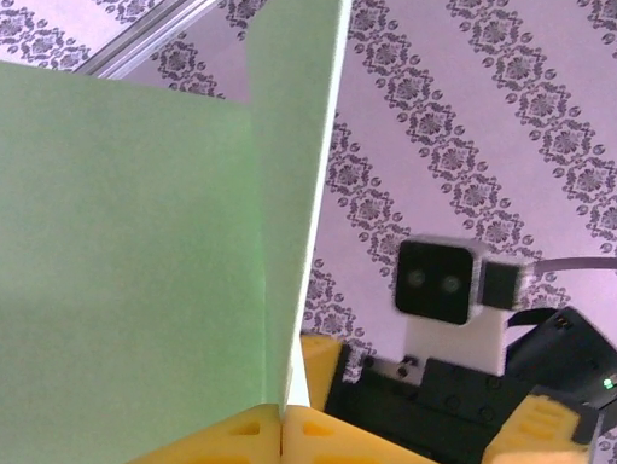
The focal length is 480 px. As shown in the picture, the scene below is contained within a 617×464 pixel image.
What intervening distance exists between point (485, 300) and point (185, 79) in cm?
65.3

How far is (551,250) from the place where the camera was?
0.670 meters

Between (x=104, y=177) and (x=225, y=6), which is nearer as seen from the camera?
(x=104, y=177)

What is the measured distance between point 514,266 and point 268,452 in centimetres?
18.3

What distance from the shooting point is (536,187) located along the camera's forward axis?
0.674 metres

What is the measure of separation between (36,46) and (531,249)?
0.747m

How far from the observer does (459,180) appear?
68.9 centimetres

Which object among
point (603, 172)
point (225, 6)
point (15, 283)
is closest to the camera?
point (15, 283)

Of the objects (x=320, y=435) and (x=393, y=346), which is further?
(x=393, y=346)

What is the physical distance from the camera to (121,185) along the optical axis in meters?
0.135

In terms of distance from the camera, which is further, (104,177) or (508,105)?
(508,105)

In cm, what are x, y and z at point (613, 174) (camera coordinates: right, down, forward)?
(40.5, -7.5, 65.8)

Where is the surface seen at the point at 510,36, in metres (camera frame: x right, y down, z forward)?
(0.274, -0.265, 0.677)

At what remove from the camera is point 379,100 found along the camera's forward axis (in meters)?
0.704

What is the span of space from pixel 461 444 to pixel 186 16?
0.722 m

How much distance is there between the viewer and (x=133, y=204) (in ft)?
0.441

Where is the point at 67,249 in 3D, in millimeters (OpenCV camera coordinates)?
(-68, 5, 129)

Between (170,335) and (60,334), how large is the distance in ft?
0.099

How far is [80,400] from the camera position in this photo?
0.121m

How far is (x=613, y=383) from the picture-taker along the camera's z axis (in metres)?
0.266

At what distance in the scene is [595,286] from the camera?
2.166ft

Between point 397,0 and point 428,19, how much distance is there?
0.052 meters

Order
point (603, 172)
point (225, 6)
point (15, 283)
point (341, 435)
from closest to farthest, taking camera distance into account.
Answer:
1. point (341, 435)
2. point (15, 283)
3. point (603, 172)
4. point (225, 6)
